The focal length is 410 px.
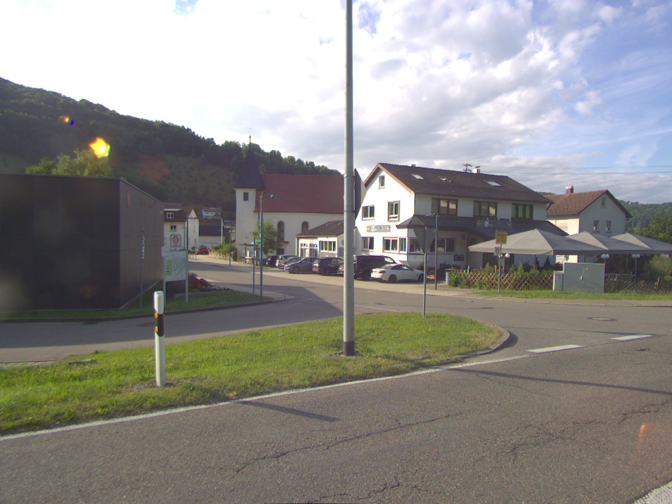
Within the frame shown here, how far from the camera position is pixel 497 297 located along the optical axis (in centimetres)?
1960

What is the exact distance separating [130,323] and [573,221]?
48.9 meters

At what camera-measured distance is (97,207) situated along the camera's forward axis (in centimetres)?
1784

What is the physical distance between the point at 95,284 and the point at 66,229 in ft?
8.57

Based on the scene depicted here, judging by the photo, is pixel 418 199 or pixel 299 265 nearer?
pixel 418 199

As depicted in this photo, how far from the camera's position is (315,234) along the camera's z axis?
4878 centimetres

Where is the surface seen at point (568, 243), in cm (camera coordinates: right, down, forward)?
(1421, -50, 2622)

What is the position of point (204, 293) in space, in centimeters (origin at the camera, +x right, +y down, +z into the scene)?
(-657, 201, 2033)

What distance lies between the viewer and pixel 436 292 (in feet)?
72.5

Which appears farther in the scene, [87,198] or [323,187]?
[323,187]

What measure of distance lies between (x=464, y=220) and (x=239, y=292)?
934 inches

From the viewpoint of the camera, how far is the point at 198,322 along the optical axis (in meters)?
13.5

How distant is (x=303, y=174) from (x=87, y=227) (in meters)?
54.8

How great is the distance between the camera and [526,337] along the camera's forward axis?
28.7 ft

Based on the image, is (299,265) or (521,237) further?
(299,265)

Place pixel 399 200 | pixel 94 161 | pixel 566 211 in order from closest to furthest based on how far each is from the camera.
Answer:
pixel 399 200
pixel 566 211
pixel 94 161

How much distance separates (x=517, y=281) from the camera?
25.0 m

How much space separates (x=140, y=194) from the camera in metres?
23.3

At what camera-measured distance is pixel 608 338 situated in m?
8.73

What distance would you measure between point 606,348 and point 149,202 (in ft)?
83.9

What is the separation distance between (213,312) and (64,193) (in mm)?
8722

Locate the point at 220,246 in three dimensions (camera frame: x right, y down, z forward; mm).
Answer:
(-17862, -848, 63148)

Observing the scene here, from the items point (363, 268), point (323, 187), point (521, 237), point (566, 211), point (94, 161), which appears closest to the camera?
point (521, 237)
